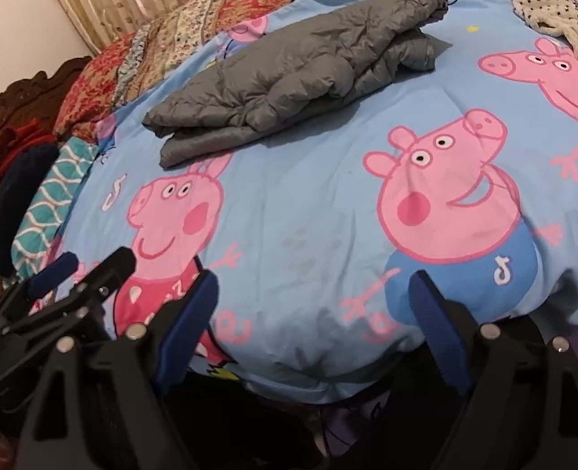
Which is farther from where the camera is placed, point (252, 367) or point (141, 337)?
point (252, 367)

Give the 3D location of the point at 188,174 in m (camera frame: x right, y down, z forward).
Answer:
(-0.162, -0.093, 0.416)

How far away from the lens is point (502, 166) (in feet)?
0.619

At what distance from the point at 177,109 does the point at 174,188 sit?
0.125m

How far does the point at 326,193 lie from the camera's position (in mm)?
273

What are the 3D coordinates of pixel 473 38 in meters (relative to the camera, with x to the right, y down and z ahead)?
(0.304, -0.321, 0.296)

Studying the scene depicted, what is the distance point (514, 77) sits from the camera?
222mm

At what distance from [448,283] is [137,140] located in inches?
30.30

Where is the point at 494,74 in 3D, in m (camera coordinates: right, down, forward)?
(0.264, -0.201, 0.239)

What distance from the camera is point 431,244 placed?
19.5 centimetres

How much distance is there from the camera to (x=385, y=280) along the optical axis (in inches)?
7.96

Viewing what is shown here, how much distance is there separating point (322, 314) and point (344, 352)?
0.134 feet

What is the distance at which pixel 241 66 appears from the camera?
36.1cm

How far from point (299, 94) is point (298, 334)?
0.250 meters

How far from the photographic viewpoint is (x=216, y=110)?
1.228 ft

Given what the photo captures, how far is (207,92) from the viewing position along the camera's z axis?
0.382 metres

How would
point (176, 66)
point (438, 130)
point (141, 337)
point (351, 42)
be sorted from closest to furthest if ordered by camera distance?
point (141, 337) < point (438, 130) < point (351, 42) < point (176, 66)

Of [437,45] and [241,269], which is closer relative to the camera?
[241,269]

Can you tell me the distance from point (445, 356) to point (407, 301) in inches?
4.74

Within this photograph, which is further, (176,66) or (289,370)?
(176,66)

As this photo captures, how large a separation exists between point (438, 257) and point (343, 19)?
34.9cm

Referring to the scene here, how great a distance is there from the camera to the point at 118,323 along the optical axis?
31.1 centimetres

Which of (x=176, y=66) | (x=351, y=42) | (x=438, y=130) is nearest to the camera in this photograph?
(x=438, y=130)
